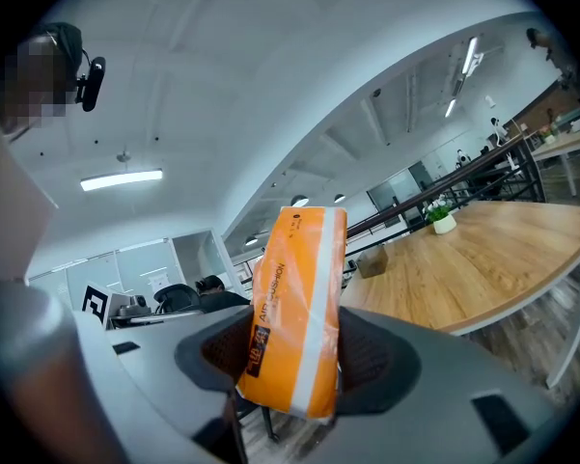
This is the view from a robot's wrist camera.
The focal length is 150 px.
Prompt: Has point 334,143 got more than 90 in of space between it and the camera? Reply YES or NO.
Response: YES

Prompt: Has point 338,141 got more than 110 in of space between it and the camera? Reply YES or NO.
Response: YES

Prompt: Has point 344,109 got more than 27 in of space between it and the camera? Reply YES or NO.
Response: YES

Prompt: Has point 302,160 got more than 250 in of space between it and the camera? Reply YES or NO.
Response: NO

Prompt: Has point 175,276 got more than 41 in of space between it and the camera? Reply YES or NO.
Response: YES

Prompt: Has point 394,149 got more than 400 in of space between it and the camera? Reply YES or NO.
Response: NO

